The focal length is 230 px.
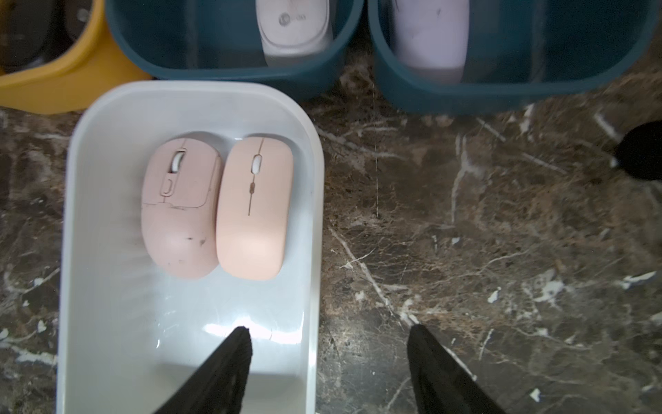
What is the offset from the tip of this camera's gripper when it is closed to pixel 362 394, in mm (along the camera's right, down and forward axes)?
(28, 103, 108)

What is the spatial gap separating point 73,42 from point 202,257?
192 millimetres

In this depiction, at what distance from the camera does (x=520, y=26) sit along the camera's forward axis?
0.195 m

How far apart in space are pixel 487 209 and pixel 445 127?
74 millimetres

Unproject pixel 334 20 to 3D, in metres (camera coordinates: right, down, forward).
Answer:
(0.005, -0.144, 0.195)

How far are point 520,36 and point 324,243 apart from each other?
0.232 m

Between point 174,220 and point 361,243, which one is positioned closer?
point 174,220

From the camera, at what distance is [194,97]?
0.151m

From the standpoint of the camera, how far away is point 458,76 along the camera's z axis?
179 mm

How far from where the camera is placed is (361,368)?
0.203 metres

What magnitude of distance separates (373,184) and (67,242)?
8.45 inches

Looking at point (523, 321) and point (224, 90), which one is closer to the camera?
point (224, 90)

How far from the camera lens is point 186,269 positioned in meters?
0.184

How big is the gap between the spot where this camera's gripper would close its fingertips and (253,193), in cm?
11.8

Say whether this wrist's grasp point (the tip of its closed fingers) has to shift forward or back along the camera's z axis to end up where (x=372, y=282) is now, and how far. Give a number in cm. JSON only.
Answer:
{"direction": "forward", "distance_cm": 10.8}

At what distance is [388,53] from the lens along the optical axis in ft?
0.450

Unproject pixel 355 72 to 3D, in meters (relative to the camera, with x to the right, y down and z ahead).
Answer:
(0.023, -0.109, 0.205)

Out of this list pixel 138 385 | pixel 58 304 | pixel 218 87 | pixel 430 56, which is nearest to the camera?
pixel 218 87

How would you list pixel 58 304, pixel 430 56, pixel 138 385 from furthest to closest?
1. pixel 58 304
2. pixel 138 385
3. pixel 430 56

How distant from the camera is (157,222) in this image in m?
0.172

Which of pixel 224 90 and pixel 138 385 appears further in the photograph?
pixel 138 385

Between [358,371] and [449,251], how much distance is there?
0.411 ft

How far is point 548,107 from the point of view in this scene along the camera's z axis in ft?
0.647

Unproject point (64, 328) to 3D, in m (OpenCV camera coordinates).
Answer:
(-0.166, 0.072, 0.146)

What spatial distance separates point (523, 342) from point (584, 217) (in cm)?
11.1

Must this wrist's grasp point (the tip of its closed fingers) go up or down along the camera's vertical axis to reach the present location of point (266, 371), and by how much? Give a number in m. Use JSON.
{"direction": "down", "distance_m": 0.087}

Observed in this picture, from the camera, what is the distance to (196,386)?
64mm
